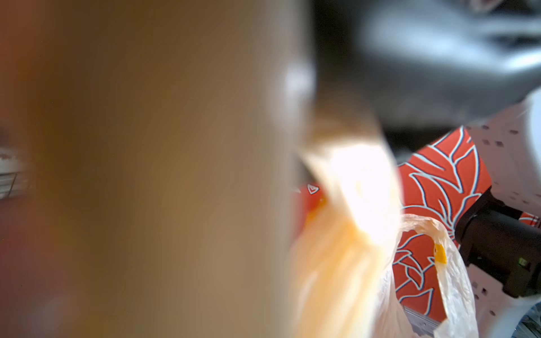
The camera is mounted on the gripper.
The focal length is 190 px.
Is the spot at (279,271) nearer to the point the photo was taken from than the spot at (406,264)? Answer: Yes.
Which sits closer to the camera, the spot at (290,318) or the spot at (285,259), in this frame? Answer: The spot at (290,318).
From the camera's point of view, is the spot at (287,315) or the spot at (272,296) farther away? Answer: The spot at (272,296).
What distance separates the spot at (406,264) from the spot at (290,318)? [inches] Answer: Approximately 28.0 inches.
How far are the spot at (262,299) and the spot at (279,271) from each other? [inches] Answer: Approximately 0.6 inches.
How far is the spot at (262,299) from where the picture was taken? [inches] Answer: Approximately 2.7 inches.
